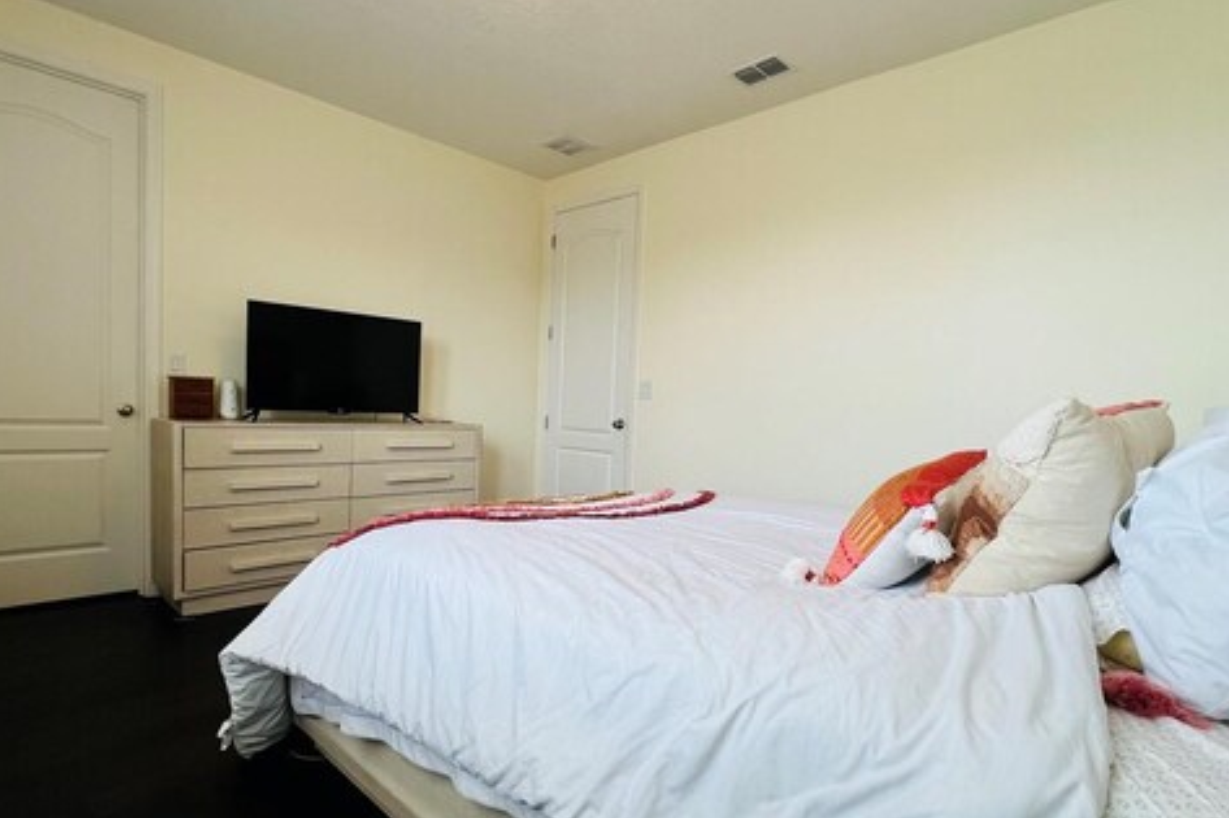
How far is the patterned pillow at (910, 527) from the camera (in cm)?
130.7
